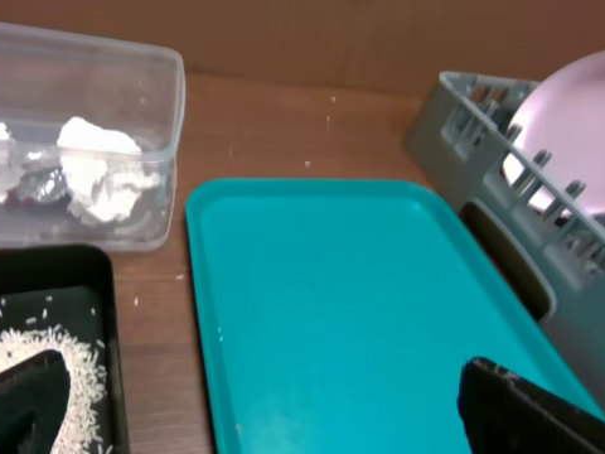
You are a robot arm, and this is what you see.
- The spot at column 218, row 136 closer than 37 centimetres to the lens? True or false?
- false
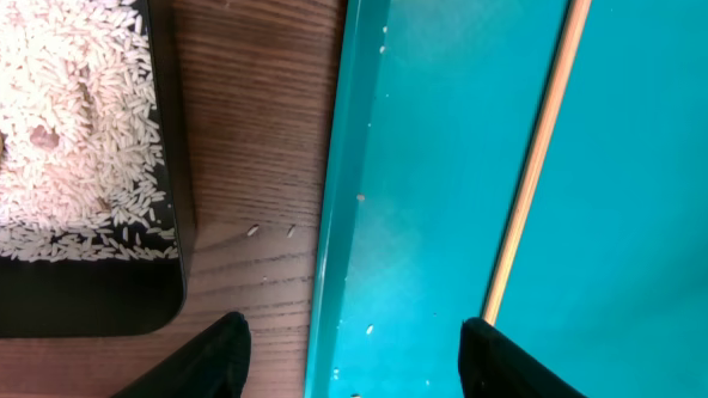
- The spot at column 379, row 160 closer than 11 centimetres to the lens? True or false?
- false
